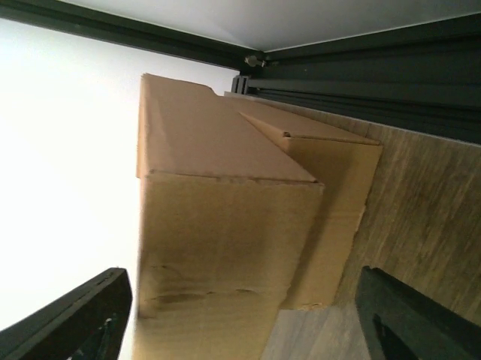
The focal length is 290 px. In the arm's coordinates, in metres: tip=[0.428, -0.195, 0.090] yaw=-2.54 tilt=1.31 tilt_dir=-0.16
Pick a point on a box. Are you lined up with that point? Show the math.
Box: at (231, 205)
Where the gripper would land if lowered straight down: (243, 285)
Error right in the image ≈ 0.014 m (measured in the arm's xy plane; from this camera angle, the point appears left of the landing spot)
Error up in the image ≈ 0.023 m
Image right, in the arm's axes = (cos(yaw), sin(yaw)) = (cos(-2.54), sin(-2.54)) = (-0.824, -0.566)
Image up, in the arm's axes = (-sin(yaw), cos(yaw)) = (0.566, -0.824)
Move = error right * image right + error up * image up = 0.014 * (-0.824, -0.566) + 0.023 * (0.566, -0.824) = (0.001, -0.027) m
Target = tip + move = (0.428, -0.195) + (0.001, -0.027) = (0.429, -0.222) m
Distance to move = sqrt(0.001^2 + (-0.027)^2) = 0.027 m
Lined up (within 0.02 m)? 0.027 >= 0.02, so no
